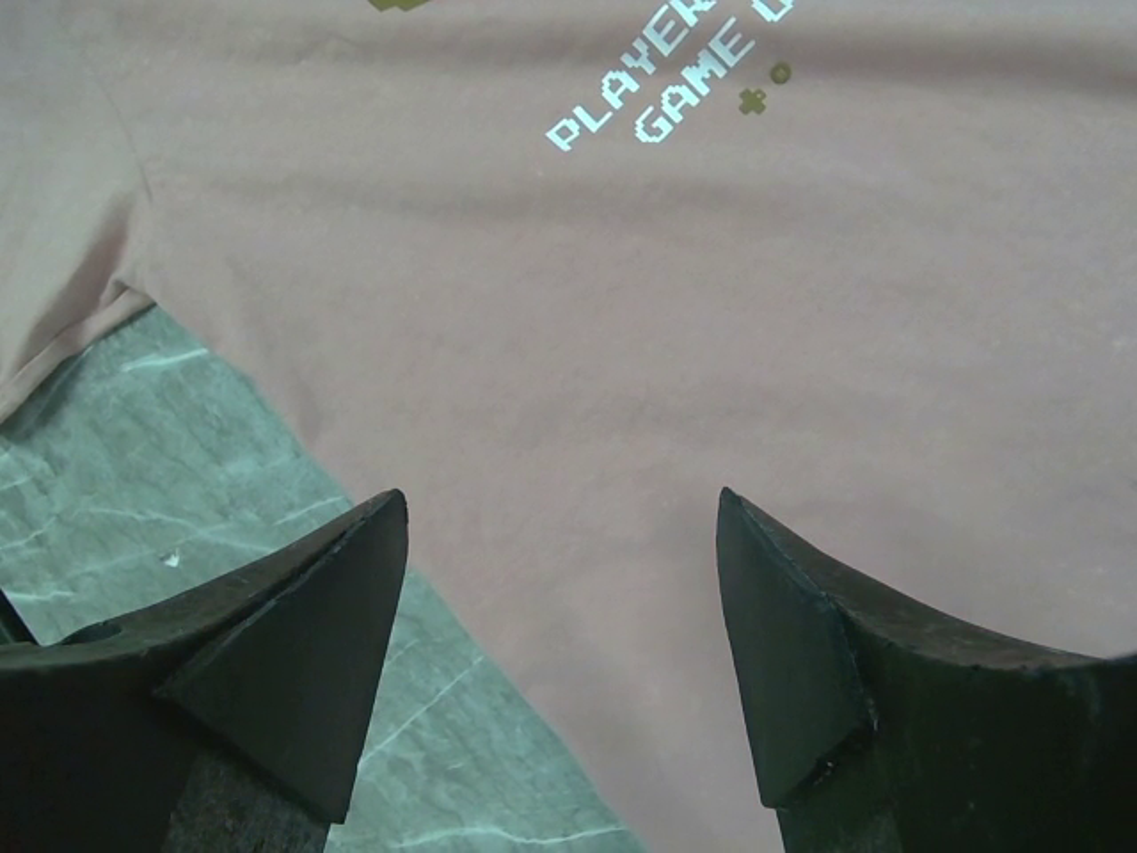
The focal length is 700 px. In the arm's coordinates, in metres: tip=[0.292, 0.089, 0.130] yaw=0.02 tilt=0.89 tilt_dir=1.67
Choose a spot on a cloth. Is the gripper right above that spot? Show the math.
Cloth: pixel (842, 302)
Going straight down, the gripper lands at: (604, 474)
Gap right in the image ≈ 0.088 m
Gap up in the image ≈ 0.064 m
Image right, in the arm's axes = (cos(yaw), sin(yaw)) = (cos(0.02), sin(0.02)) = (1.000, 0.020)
Image up, in the arm's axes = (-sin(yaw), cos(yaw)) = (-0.020, 1.000)
Move = gap right · image right + gap up · image up = 0.088 · (1.000, 0.020) + 0.064 · (-0.020, 1.000) = (0.087, 0.066) m
Target = tip + move = (0.292, 0.089) + (0.087, 0.066) = (0.379, 0.155) m
Length of the move = √(0.087² + 0.066²) = 0.109 m
Lined up (within 0.02 m)? 0.109 ≥ 0.02, so no
